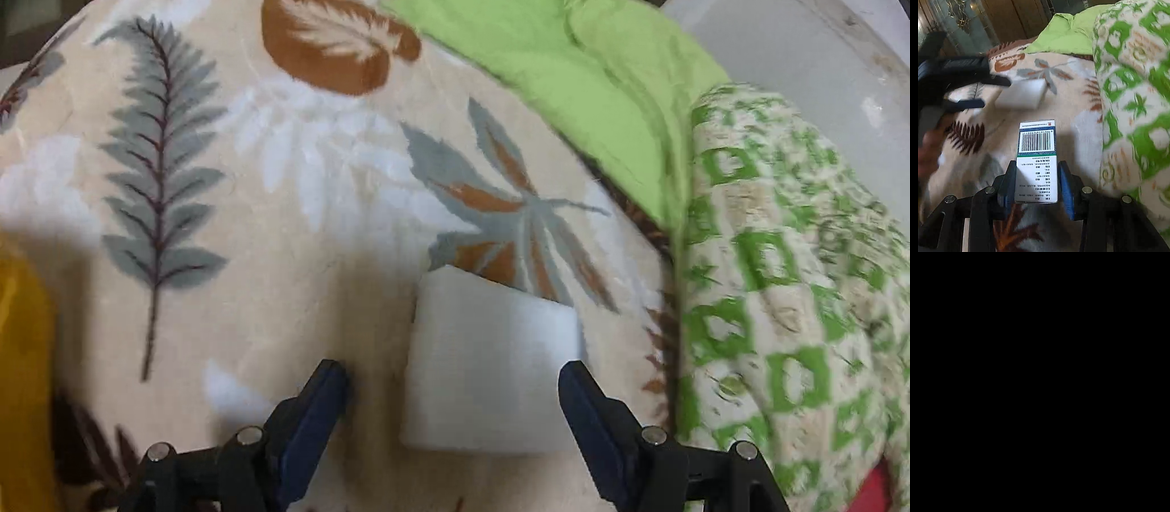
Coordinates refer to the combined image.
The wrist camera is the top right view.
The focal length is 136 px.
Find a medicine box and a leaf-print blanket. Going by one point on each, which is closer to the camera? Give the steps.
Medicine box: pixel (1036, 160), depth ≈ 10.8 cm
Leaf-print blanket: pixel (1061, 94), depth ≈ 20.9 cm
Depths: 10.8 < 20.9
Answer: medicine box
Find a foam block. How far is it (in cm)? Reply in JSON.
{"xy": [1021, 96], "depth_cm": 21.7}
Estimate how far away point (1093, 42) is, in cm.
17.7
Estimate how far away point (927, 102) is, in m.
0.106
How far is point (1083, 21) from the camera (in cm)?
31.5
